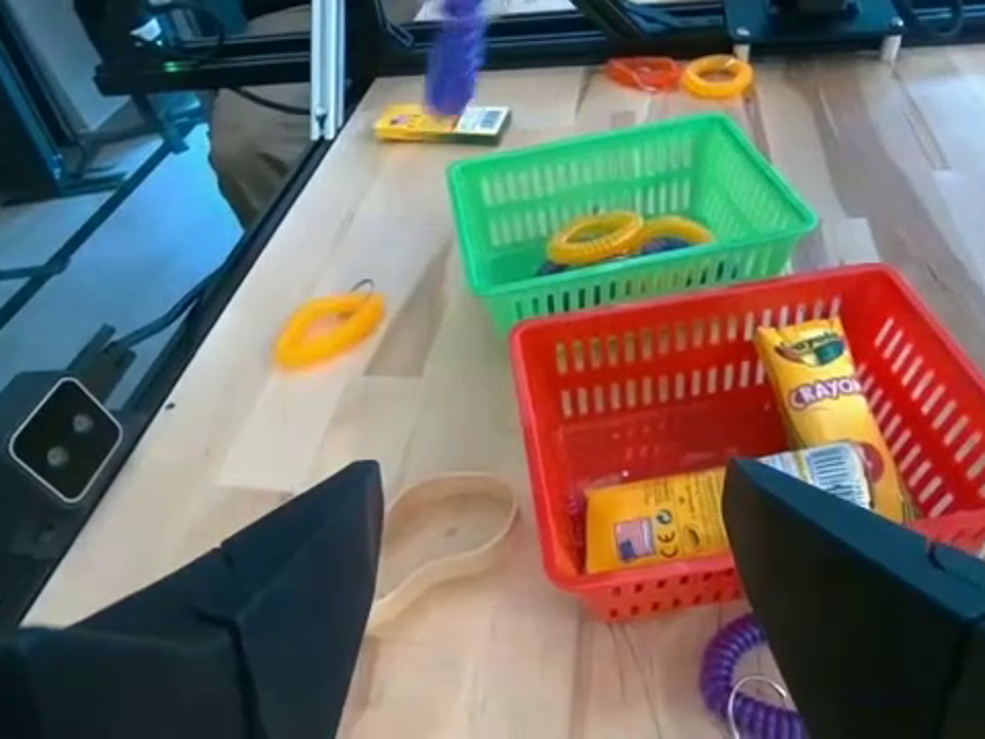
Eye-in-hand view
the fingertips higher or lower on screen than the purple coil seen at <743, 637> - higher
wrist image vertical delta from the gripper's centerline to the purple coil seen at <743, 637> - 10.5 centimeters down
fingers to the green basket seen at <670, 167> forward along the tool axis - 28.8 centimeters
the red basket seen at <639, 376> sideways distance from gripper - 4.6 centimeters to the right
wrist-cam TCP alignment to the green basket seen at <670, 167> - 8.1 centimeters to the right, then 3.1 centimeters up
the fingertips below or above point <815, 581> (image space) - above
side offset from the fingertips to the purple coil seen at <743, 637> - 6.9 centimeters to the right
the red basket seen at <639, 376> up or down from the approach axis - down
